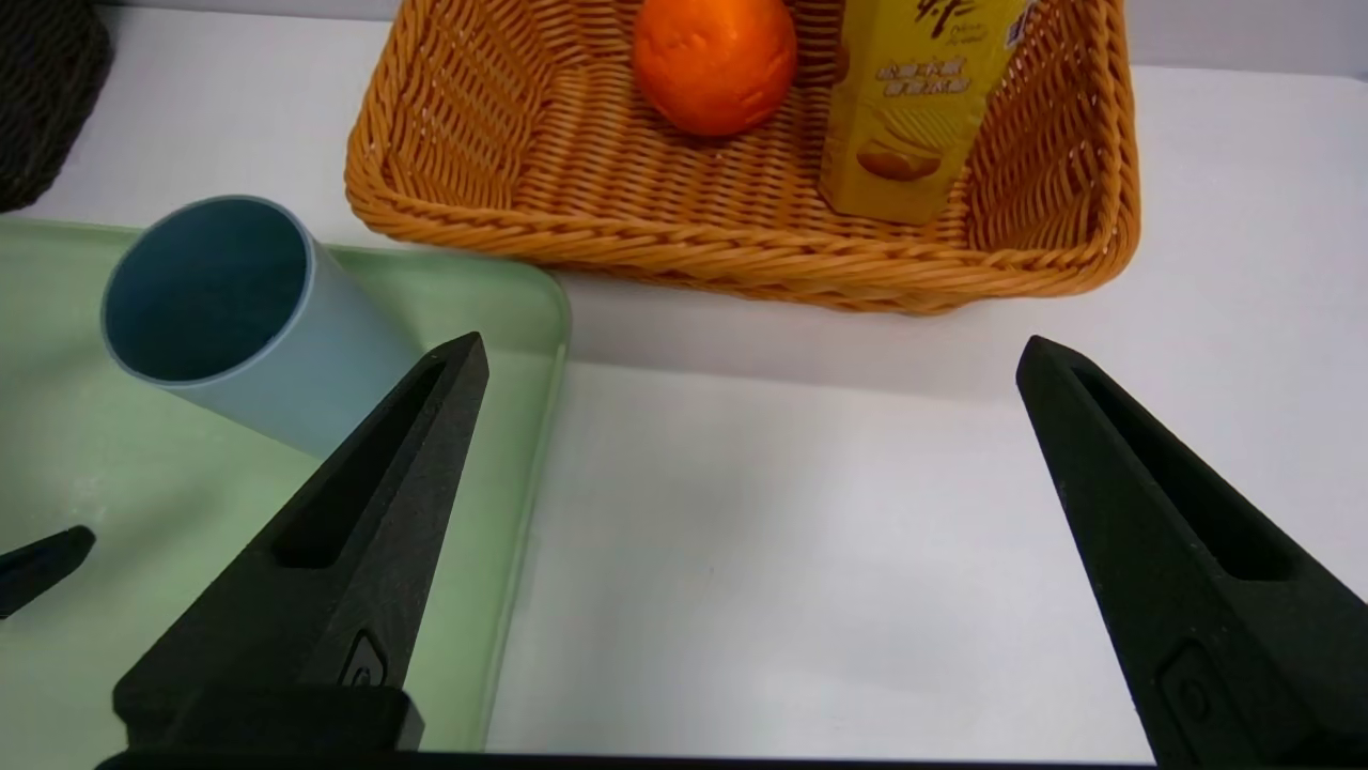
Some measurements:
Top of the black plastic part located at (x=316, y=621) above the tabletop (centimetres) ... 23.8
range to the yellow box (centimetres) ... 24.8
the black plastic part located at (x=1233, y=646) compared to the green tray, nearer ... black plastic part
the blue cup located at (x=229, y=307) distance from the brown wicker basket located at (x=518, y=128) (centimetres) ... 16.5
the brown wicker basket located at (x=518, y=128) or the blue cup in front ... blue cup
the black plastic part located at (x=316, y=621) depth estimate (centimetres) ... 6.6
